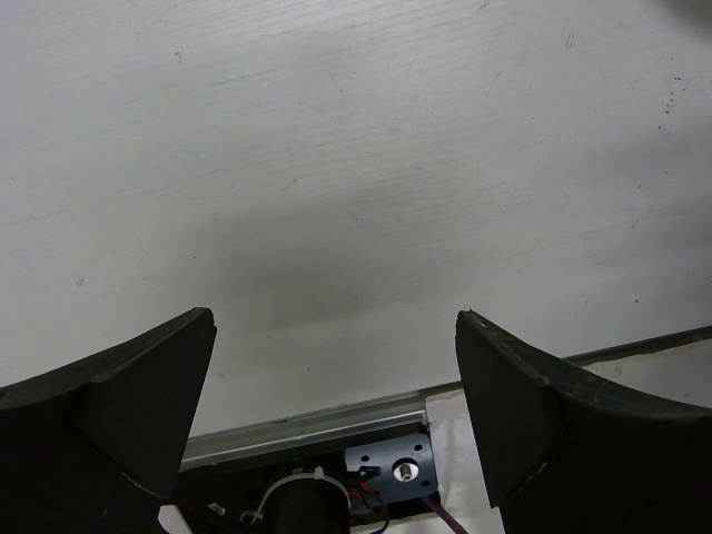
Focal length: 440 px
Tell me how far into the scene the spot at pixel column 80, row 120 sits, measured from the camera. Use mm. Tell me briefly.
Depth: 222 mm.
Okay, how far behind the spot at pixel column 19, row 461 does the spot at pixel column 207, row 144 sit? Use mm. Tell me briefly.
by 166 mm
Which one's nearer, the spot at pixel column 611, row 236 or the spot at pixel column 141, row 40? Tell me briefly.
Looks like the spot at pixel column 141, row 40.
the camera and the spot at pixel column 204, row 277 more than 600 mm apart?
No
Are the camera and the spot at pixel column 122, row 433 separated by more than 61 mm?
Yes
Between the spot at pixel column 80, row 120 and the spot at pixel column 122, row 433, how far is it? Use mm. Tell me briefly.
Just about 192 mm.
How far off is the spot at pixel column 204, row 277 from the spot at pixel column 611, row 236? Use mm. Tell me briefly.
approx 251 mm
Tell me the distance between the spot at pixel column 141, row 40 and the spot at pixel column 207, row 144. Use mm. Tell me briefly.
Just about 55 mm.
